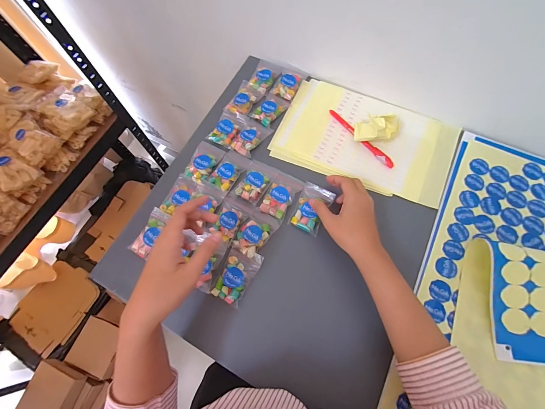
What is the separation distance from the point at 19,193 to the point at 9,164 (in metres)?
0.072

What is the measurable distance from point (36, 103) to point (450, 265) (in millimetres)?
1012

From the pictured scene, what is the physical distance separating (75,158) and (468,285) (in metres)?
0.906

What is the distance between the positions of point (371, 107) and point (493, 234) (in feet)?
0.912

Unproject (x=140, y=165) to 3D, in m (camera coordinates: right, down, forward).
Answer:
(-0.669, -0.198, 1.347)

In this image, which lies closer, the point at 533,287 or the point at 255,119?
the point at 533,287

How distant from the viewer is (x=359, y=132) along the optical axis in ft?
1.519

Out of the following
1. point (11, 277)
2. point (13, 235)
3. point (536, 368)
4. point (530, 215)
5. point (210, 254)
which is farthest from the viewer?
point (11, 277)

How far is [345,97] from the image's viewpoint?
0.510 metres

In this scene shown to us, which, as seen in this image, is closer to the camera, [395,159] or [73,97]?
[395,159]

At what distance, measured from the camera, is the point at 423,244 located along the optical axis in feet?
1.372

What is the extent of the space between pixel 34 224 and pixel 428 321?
880mm

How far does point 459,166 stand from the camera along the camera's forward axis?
462 mm

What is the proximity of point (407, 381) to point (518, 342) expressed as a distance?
17.6 cm

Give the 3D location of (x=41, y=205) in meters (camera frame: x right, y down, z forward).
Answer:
(-0.611, 0.001, 0.695)

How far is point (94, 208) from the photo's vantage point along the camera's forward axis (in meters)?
1.307

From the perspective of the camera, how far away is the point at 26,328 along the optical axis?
3.662 ft

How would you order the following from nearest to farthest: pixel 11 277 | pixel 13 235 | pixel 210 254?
1. pixel 210 254
2. pixel 13 235
3. pixel 11 277

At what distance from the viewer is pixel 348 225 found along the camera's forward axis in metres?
0.360

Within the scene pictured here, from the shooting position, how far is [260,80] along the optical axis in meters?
0.521

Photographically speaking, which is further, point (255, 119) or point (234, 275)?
point (255, 119)

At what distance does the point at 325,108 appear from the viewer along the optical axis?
1.643ft

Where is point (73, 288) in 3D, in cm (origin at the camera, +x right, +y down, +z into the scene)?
(-86.4, 36.3, 116.0)
